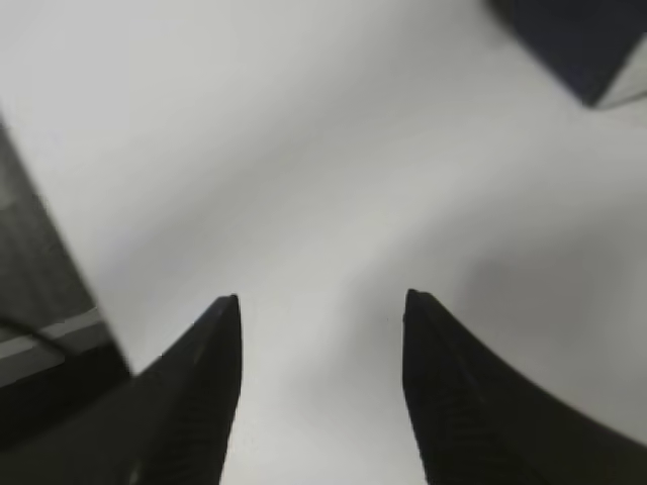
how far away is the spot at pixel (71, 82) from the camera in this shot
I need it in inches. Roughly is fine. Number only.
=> 11
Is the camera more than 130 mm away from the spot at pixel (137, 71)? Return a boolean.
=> true
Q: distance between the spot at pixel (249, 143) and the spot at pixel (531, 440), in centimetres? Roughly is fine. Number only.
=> 20
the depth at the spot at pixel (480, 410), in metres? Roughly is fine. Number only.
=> 0.07
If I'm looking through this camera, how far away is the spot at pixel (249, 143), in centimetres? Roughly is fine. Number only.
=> 25
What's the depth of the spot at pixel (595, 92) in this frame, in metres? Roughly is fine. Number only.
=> 0.21
